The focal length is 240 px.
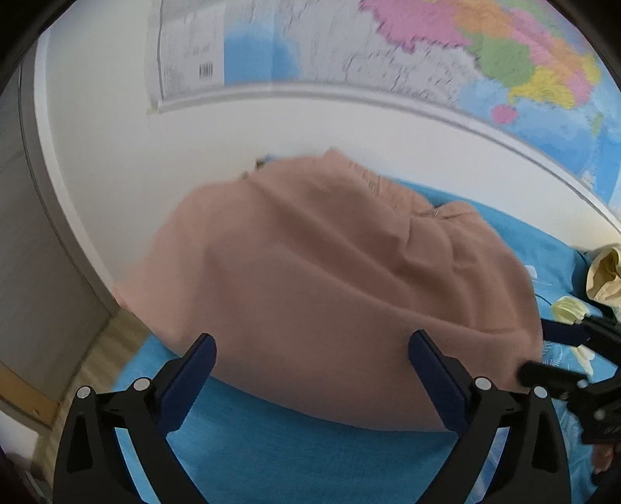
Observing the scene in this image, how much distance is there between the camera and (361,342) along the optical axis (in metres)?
0.11

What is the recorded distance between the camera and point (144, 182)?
36.0 centimetres

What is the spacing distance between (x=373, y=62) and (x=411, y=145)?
0.350ft

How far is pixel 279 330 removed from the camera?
0.11 metres

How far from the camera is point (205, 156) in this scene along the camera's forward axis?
0.30 meters

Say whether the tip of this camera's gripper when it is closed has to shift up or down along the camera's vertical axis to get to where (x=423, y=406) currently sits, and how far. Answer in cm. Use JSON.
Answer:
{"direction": "down", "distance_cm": 3.0}

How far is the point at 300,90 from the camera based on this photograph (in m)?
0.22

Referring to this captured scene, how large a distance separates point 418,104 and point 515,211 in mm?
191

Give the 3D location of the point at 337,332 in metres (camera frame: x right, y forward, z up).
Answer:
(0.012, 0.110, -0.031)

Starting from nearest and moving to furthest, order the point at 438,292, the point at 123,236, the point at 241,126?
the point at 438,292 < the point at 241,126 < the point at 123,236

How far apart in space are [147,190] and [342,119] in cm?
37.7

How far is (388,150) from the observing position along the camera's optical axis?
9.78 inches

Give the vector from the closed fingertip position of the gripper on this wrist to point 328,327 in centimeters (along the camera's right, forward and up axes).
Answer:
(0.8, -2.0, 0.6)

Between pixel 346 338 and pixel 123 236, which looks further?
pixel 123 236

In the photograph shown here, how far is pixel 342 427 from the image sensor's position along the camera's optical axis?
0.10m

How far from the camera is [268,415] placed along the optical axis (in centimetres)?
10.4

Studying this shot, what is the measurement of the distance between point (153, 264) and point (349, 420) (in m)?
0.15

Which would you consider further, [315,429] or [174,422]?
[315,429]

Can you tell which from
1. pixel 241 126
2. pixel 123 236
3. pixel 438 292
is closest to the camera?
pixel 438 292

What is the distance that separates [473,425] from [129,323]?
46.67 inches

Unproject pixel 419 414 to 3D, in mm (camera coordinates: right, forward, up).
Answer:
(51, 90, -69)

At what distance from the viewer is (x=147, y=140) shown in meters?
0.30

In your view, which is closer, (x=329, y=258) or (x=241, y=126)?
(x=329, y=258)

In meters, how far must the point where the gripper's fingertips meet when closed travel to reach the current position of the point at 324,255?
0.04

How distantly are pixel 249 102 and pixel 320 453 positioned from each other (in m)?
0.34

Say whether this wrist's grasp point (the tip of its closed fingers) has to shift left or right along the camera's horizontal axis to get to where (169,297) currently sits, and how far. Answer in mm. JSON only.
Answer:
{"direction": "left", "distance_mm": 82}

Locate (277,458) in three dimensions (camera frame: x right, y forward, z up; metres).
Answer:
(-0.016, 0.087, -0.091)
